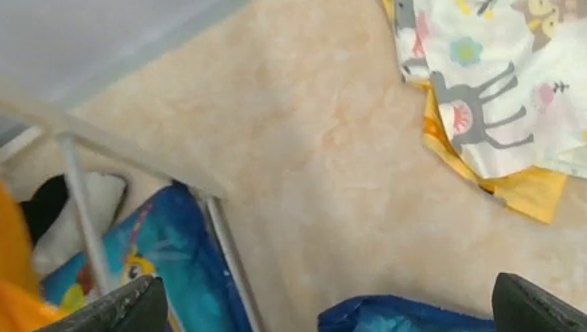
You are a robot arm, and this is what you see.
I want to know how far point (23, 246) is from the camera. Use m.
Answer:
0.330m.
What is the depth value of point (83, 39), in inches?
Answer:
Looks like 25.5in.
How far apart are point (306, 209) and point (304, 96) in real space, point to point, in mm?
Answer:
Estimated: 108mm.
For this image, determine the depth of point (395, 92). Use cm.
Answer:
About 50.5cm from the camera.
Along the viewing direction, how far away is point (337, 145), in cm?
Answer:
51.3cm or so.
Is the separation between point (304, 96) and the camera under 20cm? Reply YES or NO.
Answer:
NO
